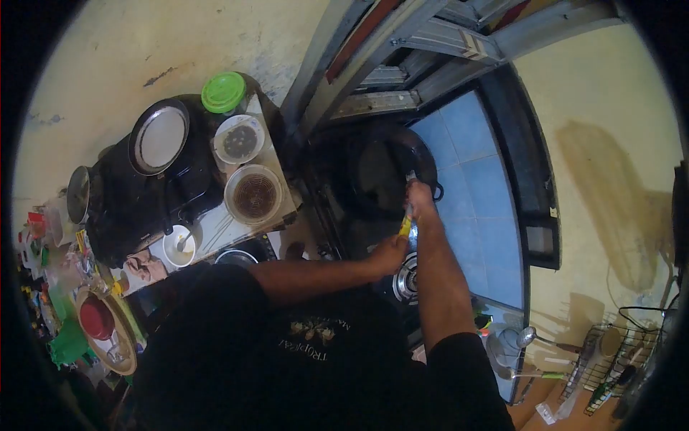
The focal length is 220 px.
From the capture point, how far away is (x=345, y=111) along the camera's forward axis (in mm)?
605

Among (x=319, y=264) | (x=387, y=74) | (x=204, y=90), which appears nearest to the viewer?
(x=319, y=264)

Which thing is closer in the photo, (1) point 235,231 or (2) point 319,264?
(2) point 319,264

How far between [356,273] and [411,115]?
0.604 metres

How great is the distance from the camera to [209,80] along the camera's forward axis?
42.8cm

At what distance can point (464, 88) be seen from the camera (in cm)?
49.0

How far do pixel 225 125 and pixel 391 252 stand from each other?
1.917 ft

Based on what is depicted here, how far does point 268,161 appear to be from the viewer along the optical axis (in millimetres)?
622

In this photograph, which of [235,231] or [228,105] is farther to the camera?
[235,231]

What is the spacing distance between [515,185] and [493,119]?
0.193m

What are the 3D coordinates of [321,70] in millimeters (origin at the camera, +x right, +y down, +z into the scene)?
(-75, -358, 454)

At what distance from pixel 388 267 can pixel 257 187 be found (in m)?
0.414

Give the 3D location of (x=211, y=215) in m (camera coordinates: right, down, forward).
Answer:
(-0.432, -0.004, 0.582)

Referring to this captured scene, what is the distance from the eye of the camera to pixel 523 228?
1.662ft

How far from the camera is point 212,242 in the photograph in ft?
1.884

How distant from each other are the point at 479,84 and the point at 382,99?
1.045 ft

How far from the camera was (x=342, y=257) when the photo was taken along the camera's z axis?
0.804 m

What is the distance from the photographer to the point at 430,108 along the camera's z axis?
2.160ft

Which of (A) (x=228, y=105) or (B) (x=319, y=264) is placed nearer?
(B) (x=319, y=264)

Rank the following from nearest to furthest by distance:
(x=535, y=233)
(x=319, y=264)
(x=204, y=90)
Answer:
(x=319, y=264) < (x=204, y=90) < (x=535, y=233)

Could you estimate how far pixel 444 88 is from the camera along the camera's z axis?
1.815ft

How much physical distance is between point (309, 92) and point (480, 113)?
0.489 metres

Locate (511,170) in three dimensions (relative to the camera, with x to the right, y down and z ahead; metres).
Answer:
(0.439, -0.128, 0.486)
